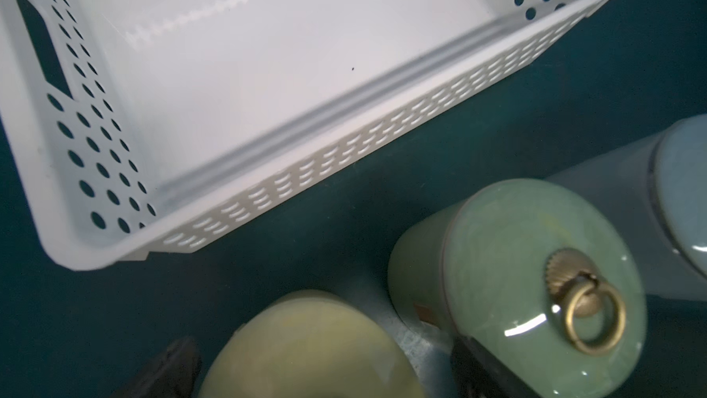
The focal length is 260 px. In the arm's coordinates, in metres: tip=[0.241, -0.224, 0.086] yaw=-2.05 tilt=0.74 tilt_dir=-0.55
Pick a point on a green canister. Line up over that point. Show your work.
Green canister: pixel (513, 271)
Spot straight below the gripper: (327, 340)
Offset right in the image: about 0.068 m
Offset up in the image: about 0.022 m
Image right, in the arm's axes = (cos(yaw), sin(yaw)) = (cos(-2.05), sin(-2.05)) = (-0.461, -0.887)
Image up, in the arm's axes = (-sin(yaw), cos(yaw)) = (0.887, -0.461)
Move = offset right * image right + offset up * image up = 0.068 * (-0.461, -0.887) + 0.022 * (0.887, -0.461) = (-0.012, -0.070) m
Target = tip + move = (0.241, -0.224) + (-0.012, -0.070) = (0.229, -0.294) m
Length of the move = sqrt((-0.012)^2 + (-0.070)^2) = 0.071 m
Lined up already (within 0.02 m)? 0.071 >= 0.02, so no
